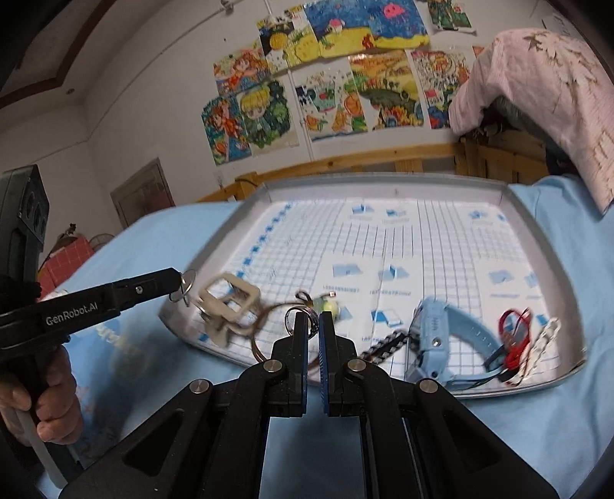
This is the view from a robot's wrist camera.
> Find the distance between point (328, 207) and the camera.
[a] 30 cm
[b] 59 cm
[c] 15 cm
a
> 46 cm: is point (313, 210) farther than that from the camera?
[a] Yes
[b] No
b
> Which lies at a shorter distance from the camera: point (321, 121) or point (188, 199)?
[a] point (321, 121)
[b] point (188, 199)
a
